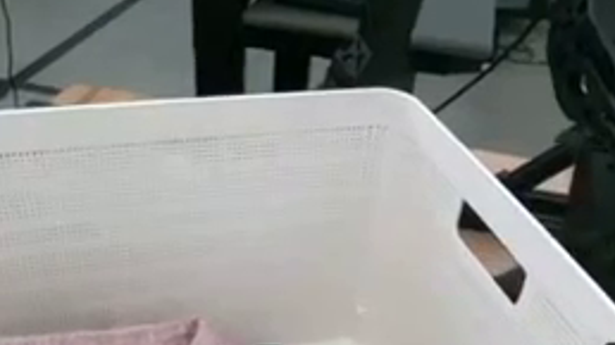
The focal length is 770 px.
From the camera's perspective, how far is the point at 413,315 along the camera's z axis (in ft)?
1.763

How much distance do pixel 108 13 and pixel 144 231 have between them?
3559 mm

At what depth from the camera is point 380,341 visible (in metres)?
0.590

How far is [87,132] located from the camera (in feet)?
1.637

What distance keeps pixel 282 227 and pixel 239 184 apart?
49mm

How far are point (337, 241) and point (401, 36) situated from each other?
0.752 feet

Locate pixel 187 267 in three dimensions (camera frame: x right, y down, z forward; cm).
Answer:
(-8.6, 6.9, 55.9)

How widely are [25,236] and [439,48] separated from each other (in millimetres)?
724

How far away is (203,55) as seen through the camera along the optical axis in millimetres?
1219

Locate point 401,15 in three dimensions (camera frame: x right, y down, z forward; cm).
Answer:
(8.5, -14.0, 70.1)

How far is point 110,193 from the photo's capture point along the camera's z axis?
519mm

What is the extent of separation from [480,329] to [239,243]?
192 mm

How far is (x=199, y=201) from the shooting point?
539 mm

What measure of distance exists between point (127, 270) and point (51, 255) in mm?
51

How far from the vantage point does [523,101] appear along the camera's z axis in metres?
3.335

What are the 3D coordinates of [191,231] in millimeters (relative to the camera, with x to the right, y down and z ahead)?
(-80, 43, 548)

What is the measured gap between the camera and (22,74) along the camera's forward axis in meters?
3.286

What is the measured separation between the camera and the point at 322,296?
1.983 ft
